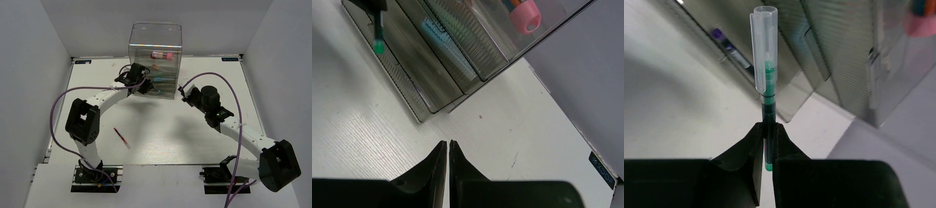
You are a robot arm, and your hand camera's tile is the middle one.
- Along the gripper's pointing direction, would the light blue marker @ (x=441, y=40) lie beyond a 30 centimetres advance?
- no
- Is my end effector aligned on the light blue marker @ (x=441, y=40) inside 1 centimetre?
- no
